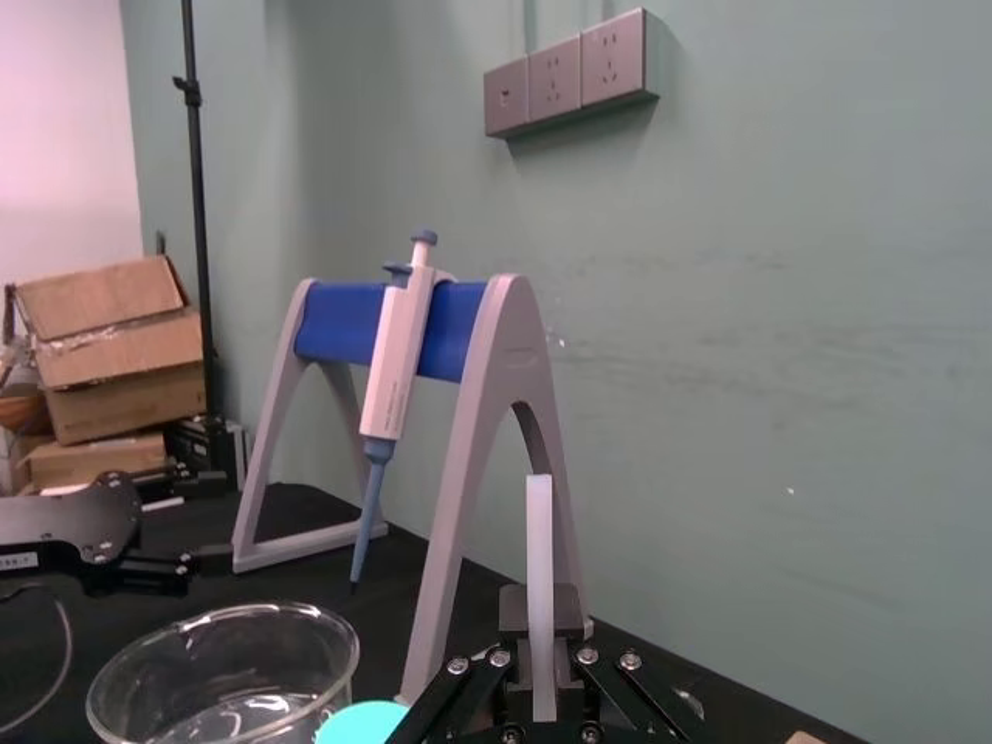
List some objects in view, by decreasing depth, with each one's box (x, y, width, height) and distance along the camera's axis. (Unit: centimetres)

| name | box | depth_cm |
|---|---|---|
| cardboard box | [16, 257, 189, 188] | 155.6 |
| cardboard box | [23, 432, 143, 58] | 146.2 |
| gray wall socket | [484, 57, 46, 79] | 81.7 |
| gray wall socket | [527, 36, 54, 86] | 75.6 |
| gray wall socket | [581, 8, 79, 99] | 68.5 |
| white pipette | [350, 229, 101, 363] | 41.1 |
| pipette stand | [232, 274, 359, 430] | 37.1 |
| clear glass dish | [85, 603, 275, 141] | 27.4 |

